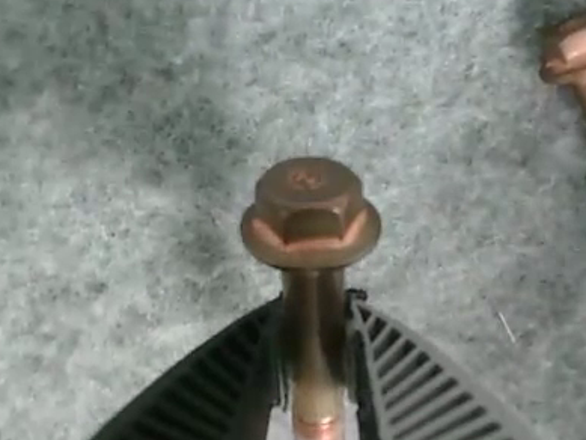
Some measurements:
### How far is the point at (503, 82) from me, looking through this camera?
15.5 centimeters.

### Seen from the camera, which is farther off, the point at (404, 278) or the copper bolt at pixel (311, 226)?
The point at (404, 278).

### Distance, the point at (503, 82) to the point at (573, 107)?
1.8 centimeters.

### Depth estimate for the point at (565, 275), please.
16.6 centimeters.

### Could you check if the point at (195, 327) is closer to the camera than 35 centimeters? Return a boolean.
True

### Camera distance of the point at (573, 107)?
15.6 centimeters.

